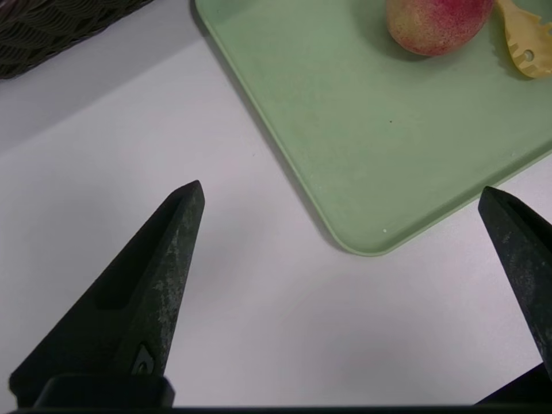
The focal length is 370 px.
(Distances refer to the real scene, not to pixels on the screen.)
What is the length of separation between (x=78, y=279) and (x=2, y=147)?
0.126 m

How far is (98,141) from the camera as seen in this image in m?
0.317

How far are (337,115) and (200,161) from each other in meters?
0.117

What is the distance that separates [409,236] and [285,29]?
0.642ft

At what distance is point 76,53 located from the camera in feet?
1.060

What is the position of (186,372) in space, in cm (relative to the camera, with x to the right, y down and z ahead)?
(-7.0, 13.1, 29.9)

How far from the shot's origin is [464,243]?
28.2 centimetres

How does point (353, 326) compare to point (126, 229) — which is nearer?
point (353, 326)

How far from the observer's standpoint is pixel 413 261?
0.286m

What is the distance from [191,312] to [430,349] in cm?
19.2

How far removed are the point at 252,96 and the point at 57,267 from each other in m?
0.208

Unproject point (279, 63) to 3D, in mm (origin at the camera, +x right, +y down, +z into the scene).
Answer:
(4, -117, 304)

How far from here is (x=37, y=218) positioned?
1.043 ft

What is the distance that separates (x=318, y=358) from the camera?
28.9 centimetres

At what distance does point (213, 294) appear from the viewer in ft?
0.985

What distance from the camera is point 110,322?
7.5 centimetres

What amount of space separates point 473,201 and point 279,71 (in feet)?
0.620

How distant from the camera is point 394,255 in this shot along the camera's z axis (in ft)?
0.944

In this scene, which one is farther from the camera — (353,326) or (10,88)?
(10,88)

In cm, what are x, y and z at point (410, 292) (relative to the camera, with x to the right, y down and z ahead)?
(10.7, 6.8, 28.5)
